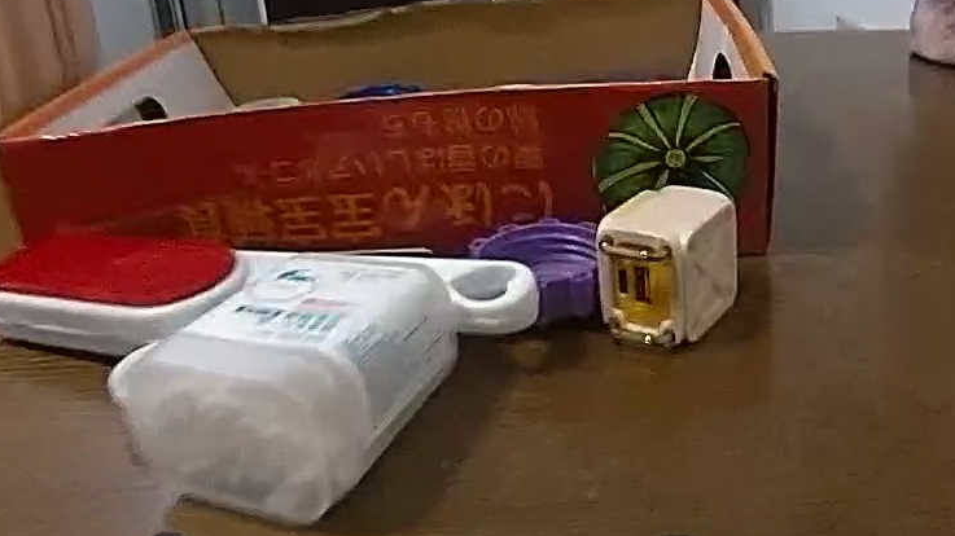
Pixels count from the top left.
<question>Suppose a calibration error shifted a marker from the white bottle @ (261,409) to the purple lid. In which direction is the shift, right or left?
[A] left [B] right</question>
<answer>[B] right</answer>
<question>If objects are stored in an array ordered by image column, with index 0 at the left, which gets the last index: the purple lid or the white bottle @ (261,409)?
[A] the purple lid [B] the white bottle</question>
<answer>[A] the purple lid</answer>
